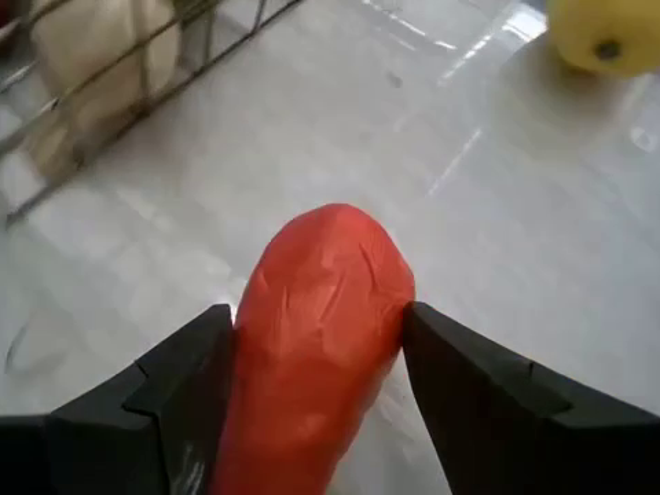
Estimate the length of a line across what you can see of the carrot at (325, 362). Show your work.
Actual size: about 3.5 cm
Opposite edges: (237, 337), (382, 379)
Size in pixels = sqrt((382 - 237)^2 + (379 - 337)^2) = 151 px
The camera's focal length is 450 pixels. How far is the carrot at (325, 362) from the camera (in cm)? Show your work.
Distance = focal length * actual size / size in pixels = 450 * 3.5 / 151 = 10.4 cm
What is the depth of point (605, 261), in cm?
16.0
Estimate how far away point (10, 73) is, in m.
0.18
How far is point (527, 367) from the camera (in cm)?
7.2
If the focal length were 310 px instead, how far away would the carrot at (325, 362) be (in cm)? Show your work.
Distance = focal length * actual size / size in pixels = 310 * 3.5 / 151 = 7.2 cm
